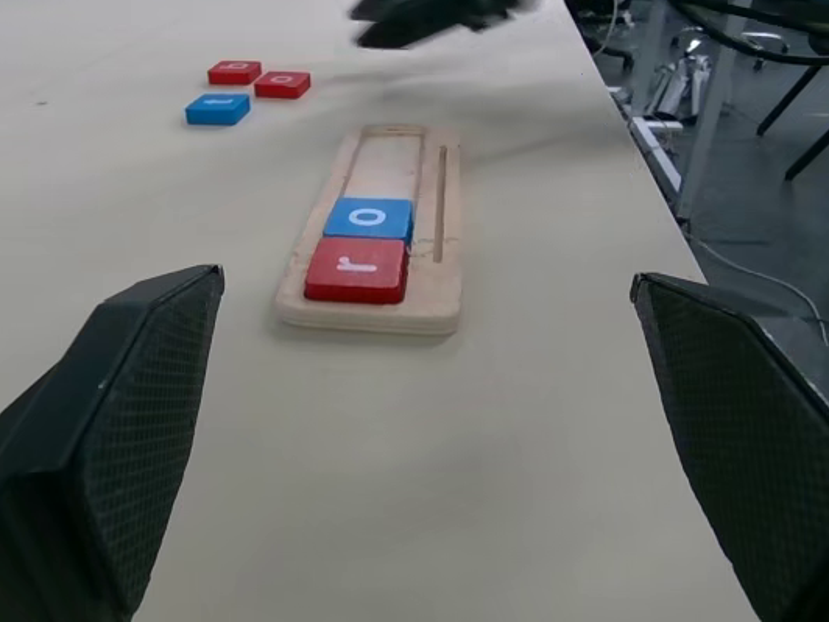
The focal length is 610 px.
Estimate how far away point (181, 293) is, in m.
0.08
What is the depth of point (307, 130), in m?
0.34
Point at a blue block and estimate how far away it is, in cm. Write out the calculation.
Position in the image: (357, 217)
Edge pixels: (330, 215), (411, 221)
Apparent size = √((411 − 330)² + (221 − 215)²) = 81 px
Real size ≈ 3.1 cm
Depth = focal length × real size ÷ apparent size = 610 × 3.1 ÷ 81 = 23.3 cm
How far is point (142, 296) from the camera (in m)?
0.08
